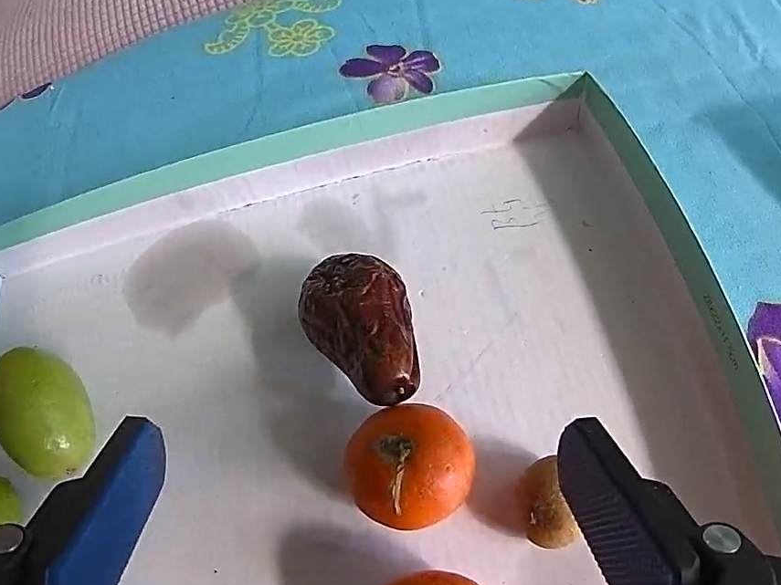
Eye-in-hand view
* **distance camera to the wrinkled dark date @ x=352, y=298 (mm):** 156
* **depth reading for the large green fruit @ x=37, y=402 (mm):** 164
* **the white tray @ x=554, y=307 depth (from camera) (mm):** 184
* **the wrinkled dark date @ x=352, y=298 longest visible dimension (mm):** 45
